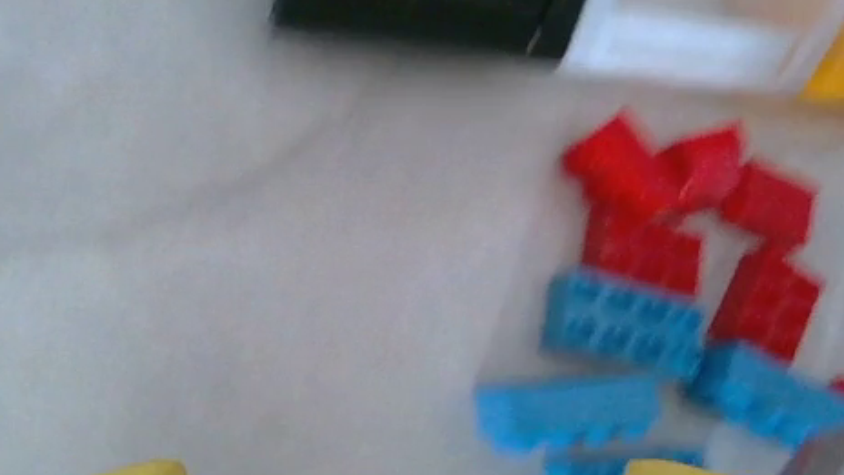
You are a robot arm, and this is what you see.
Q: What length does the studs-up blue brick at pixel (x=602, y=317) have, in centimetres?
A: 6.7 centimeters
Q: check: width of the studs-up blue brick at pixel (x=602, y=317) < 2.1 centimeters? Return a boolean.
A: false
